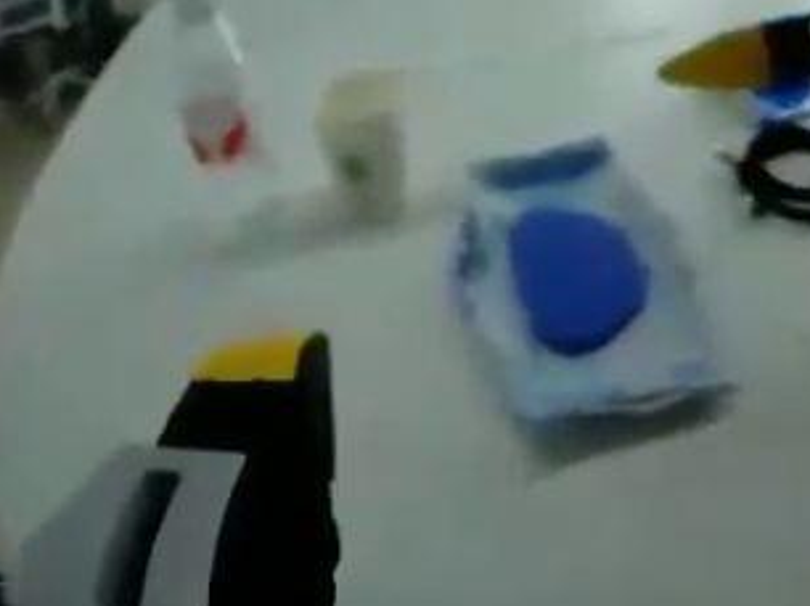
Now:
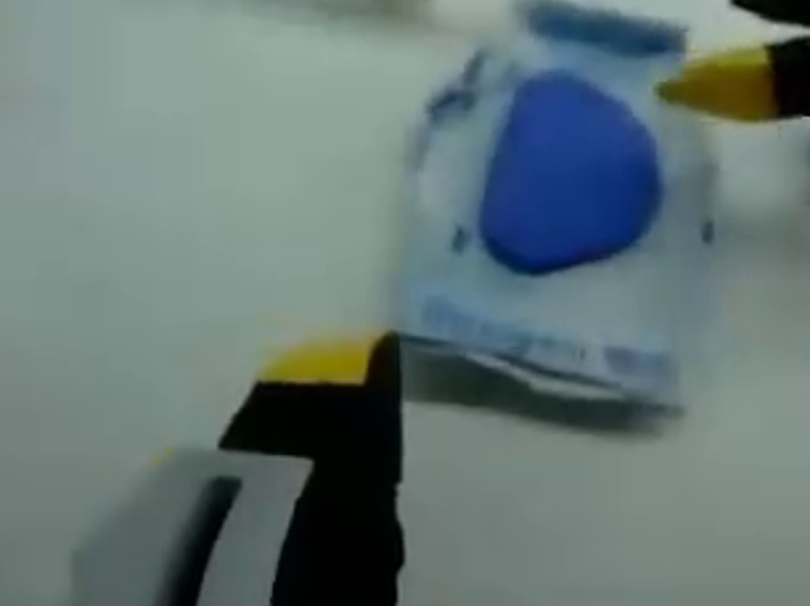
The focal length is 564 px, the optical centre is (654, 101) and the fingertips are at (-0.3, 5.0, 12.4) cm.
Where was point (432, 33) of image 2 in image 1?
[420, 219]
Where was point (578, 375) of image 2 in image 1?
[660, 392]
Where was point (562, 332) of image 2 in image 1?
[635, 372]
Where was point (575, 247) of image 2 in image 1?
[610, 318]
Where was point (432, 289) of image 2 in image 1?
[534, 387]
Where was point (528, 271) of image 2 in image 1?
[589, 348]
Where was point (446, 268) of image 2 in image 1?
[534, 371]
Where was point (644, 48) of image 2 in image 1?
[578, 169]
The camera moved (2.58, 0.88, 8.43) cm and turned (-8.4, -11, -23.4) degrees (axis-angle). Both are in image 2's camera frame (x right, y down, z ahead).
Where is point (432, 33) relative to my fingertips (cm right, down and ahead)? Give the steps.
Same point in image 1: (420, 219)
Lens distortion: too large to triangulate
Depth by eye ≈ 29.1 cm
Right of the camera ≈ -12.2 cm
Down from the camera ≈ -3.7 cm
Offset = (right, down, depth) - fingertips = (-12.2, -3.7, 29.1) - (-0.3, 5.0, 12.4) = (-11.9, -8.7, 16.7) cm
Would closing now pinch that exact spot? no
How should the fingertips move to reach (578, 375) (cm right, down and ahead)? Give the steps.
Same point in image 1: (660, 392)
Lens distortion: too large to triangulate
Depth by eye ≈ 16.5 cm
Right of the camera ≈ -2.5 cm
Down from the camera ≈ 8.9 cm
Offset = (right, down, depth) - fingertips = (-2.5, 8.9, 16.5) - (-0.3, 5.0, 12.4) = (-2.2, 3.9, 4.1) cm
Would closing now pinch that exact spot? no
